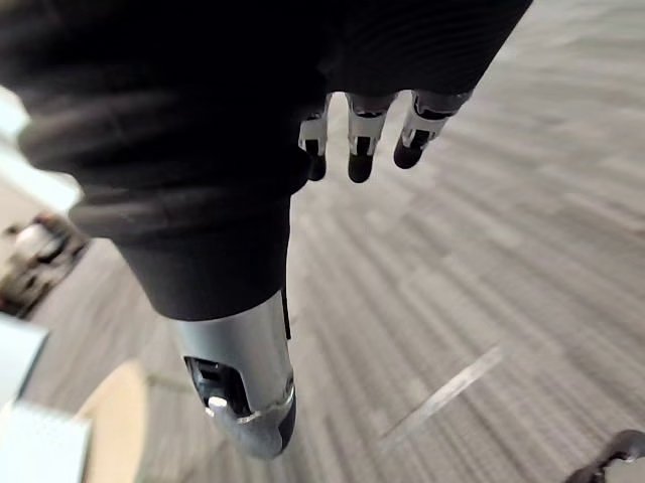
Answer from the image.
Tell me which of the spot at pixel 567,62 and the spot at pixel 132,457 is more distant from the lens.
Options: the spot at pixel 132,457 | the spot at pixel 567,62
the spot at pixel 567,62
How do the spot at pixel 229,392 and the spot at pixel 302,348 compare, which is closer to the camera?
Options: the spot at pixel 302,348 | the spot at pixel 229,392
the spot at pixel 229,392
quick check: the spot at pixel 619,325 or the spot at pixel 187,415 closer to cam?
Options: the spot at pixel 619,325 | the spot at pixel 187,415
the spot at pixel 619,325
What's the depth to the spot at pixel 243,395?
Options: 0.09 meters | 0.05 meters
0.09 meters
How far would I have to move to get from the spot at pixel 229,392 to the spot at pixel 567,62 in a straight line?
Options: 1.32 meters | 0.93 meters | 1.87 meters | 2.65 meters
1.32 meters
